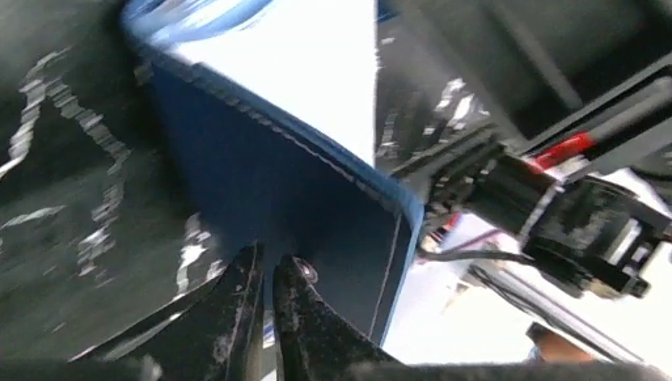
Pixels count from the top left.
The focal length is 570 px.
Question: How far does the point at column 62, row 278 lie from the point of view of this shot, in m? Answer in JSON.
Answer: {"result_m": 0.165}

Question: How far does the point at column 242, row 170 lie from the point of view of this shot, in m? Answer in JSON.
Answer: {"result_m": 0.135}

Question: How far does the point at column 388, row 39 lie from the point of view of this shot, in m? Answer in JSON.
Answer: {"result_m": 0.252}

